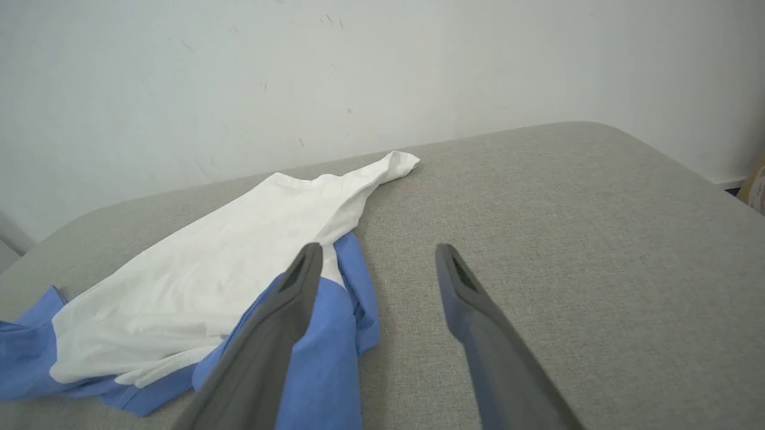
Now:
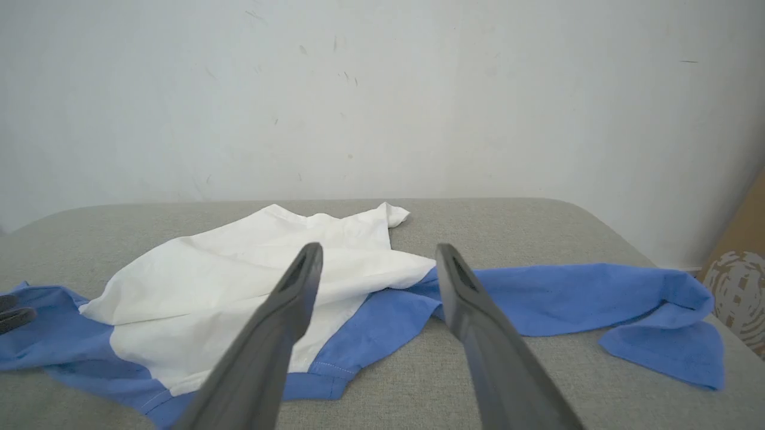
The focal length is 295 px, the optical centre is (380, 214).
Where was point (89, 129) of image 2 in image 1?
[84, 129]
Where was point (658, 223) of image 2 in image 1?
[696, 131]
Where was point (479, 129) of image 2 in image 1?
[485, 54]
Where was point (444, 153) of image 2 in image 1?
[450, 89]
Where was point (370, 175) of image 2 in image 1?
[373, 127]
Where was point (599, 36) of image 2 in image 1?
out of view
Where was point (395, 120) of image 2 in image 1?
[390, 61]
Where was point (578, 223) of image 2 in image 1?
[607, 141]
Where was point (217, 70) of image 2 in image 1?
[192, 40]
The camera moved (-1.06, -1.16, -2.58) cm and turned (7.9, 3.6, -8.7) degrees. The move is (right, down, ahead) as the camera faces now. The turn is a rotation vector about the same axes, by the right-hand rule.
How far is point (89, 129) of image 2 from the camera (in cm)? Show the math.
Same point in image 1: (84, 129)
Lens distortion: too large to triangulate
Estimated depth ≈ 66.1 cm
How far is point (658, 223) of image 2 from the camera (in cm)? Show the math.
Same point in image 1: (696, 131)
Lens distortion: too large to triangulate
Estimated depth ≈ 70.7 cm
